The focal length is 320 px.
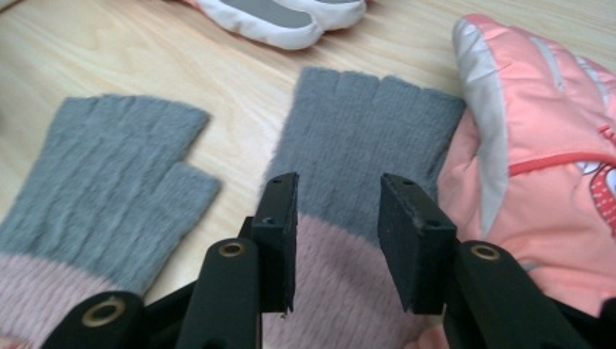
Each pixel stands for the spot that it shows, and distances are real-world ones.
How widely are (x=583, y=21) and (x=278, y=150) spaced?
21.3cm

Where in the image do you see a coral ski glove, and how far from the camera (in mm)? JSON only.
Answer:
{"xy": [536, 159], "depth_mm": 108}

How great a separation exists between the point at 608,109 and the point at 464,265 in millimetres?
118

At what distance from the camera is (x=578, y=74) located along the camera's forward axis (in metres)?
0.13

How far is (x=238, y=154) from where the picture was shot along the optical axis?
177 mm

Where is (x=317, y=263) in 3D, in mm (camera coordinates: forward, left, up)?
(147, -5, -42)

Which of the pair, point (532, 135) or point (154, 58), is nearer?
point (532, 135)

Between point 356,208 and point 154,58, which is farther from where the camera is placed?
point 154,58

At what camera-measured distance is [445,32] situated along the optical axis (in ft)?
0.68

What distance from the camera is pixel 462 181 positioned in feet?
0.40

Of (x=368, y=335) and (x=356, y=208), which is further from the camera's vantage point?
(x=356, y=208)

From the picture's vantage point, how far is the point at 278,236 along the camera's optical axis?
7.1 cm

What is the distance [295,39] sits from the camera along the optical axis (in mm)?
188

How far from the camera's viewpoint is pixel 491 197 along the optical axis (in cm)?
11.1

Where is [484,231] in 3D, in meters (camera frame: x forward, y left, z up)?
(0.110, -0.062, -0.020)

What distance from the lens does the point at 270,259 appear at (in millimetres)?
73

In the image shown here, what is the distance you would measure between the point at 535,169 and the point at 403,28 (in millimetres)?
143

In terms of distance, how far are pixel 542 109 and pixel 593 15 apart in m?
0.15
